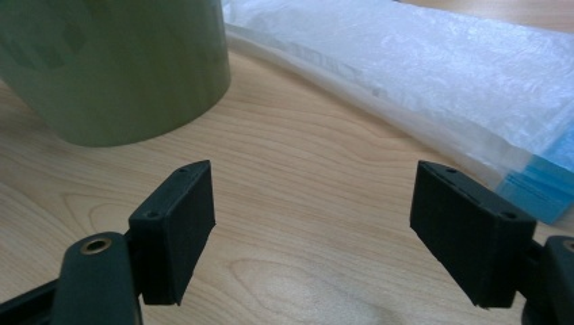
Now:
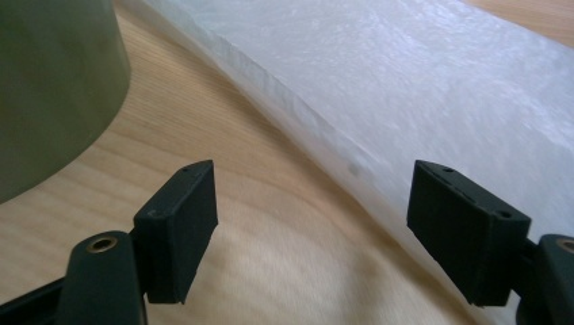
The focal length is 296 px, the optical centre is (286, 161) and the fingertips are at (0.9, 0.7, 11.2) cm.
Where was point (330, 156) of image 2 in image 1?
[362, 91]
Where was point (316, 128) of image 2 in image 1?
[351, 75]
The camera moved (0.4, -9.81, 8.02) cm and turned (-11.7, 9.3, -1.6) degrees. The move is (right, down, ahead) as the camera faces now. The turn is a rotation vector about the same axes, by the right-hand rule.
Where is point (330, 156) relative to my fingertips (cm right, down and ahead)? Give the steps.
Match in image 1: (362, 91)
Lens distortion: small
Without the rotation = (362, 91) rotated by (11.7, -9.3, 1.6) degrees = (319, 28)
Disparity in y = 28 - 156 = -128 px
Pixels from centre = 28 - 161 = -133 px
Depth = (focal length * move down - pixels from centre * move ahead) / disparity = (296 * (-9.81) - (-133) * 8.02) / (-128) = (-2903.76 - (-1066.66)) / (-128) = -1837.1 / (-128) = 14.4 cm
Right of the camera = (x - centre x) * depth / focal length = (330 - 286) * 14.4 / 296 = 2.1 cm
Down from the camera = (y - centre y) * depth / focal length = (156 - 161) * 14.4 / 296 = -0.2 cm
From the fingertips = (right, down, depth) - fingertips = (2.1, -0.2, 14.4) - (0.9, 0.7, 11.2) = (1.2, -0.9, 3.2) cm
If I closed now, would that point be between the fingertips? no
